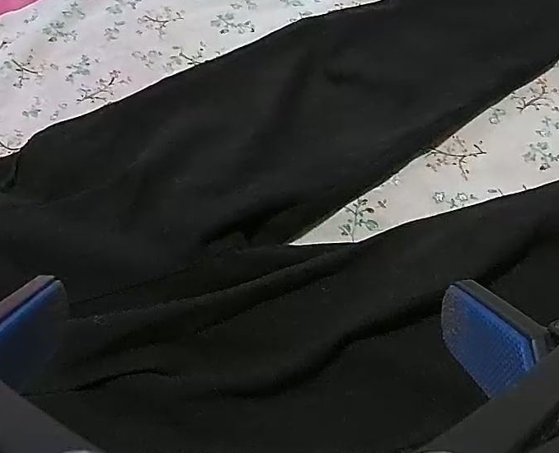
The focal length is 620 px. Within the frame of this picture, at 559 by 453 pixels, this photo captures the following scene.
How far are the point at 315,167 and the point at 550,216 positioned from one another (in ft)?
0.641

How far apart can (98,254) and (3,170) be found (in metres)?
0.170

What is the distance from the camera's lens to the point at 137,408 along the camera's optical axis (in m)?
0.411

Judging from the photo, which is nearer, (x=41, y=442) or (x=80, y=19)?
(x=41, y=442)

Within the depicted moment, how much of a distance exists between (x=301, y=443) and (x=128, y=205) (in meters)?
0.249

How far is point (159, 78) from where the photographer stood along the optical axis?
0.611 m

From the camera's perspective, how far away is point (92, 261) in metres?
0.473

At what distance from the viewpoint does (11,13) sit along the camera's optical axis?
738 mm

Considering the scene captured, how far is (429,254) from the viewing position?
1.441 ft

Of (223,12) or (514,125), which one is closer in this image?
(514,125)

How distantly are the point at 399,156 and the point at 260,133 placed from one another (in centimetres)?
12.3

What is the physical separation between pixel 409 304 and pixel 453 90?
231mm

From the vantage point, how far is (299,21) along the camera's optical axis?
0.610 metres

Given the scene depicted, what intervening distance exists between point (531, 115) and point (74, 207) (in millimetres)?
419

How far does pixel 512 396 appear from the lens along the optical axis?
79mm

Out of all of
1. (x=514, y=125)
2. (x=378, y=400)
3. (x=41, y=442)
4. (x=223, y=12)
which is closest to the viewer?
(x=41, y=442)

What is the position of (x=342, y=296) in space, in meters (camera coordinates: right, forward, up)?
(0.044, 0.432, -0.049)

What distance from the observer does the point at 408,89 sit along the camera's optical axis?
556 mm

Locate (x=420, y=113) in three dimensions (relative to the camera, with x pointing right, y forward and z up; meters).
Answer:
(0.126, 0.535, 0.099)

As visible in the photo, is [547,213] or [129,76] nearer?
[547,213]

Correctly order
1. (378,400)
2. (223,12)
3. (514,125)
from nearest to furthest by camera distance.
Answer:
(378,400) < (514,125) < (223,12)

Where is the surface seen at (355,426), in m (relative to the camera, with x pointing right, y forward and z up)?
(0.050, 0.393, -0.133)

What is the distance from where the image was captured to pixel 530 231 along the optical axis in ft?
1.439
